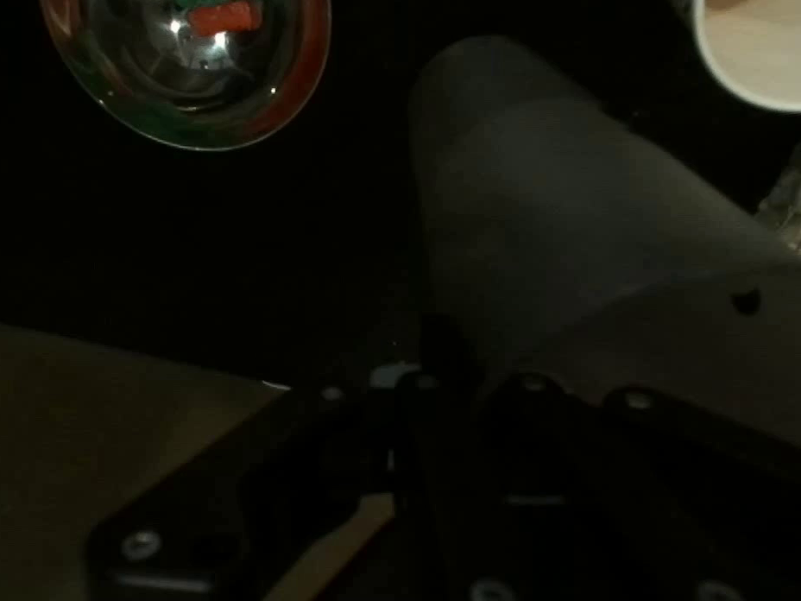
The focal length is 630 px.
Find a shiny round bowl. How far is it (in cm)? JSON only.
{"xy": [196, 123], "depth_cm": 29.6}
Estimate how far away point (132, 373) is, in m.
0.445
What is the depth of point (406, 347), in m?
0.432
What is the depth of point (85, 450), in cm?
39.5
